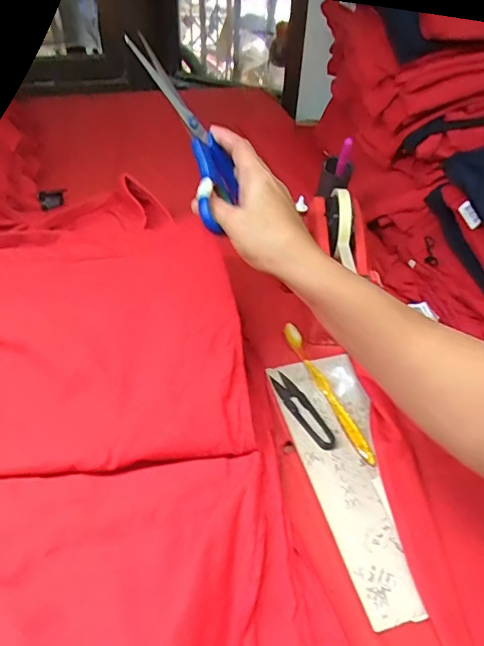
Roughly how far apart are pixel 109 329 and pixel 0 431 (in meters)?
0.135

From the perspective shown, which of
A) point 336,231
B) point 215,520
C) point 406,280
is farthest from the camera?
point 406,280

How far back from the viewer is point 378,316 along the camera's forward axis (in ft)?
1.178

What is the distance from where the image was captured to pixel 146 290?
519 mm

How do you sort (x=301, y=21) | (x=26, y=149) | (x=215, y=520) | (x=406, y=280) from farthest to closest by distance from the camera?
(x=301, y=21) > (x=26, y=149) > (x=406, y=280) > (x=215, y=520)

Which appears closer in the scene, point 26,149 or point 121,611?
point 121,611

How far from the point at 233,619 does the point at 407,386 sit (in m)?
0.210

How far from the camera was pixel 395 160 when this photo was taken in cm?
68.9

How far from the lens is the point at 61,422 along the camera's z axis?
44.5 centimetres

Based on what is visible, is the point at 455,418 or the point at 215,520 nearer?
the point at 455,418

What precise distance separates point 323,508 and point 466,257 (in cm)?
33.8

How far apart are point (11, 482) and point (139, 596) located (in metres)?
0.141

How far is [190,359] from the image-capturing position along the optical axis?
480 millimetres

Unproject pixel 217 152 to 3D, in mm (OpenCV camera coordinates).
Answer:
(-21, -149, 433)

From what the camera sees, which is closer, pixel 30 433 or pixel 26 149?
pixel 30 433

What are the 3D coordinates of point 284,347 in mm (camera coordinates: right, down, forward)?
(47, 27, 555)

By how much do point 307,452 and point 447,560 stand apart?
0.472 ft

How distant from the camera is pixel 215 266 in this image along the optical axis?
529 mm

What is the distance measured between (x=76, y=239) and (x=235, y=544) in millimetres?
382

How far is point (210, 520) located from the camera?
405 mm

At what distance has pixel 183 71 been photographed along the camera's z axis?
1327 millimetres

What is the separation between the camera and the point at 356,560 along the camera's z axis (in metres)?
0.407

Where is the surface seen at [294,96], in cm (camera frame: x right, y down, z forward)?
(12.0, -51.1, 112.0)
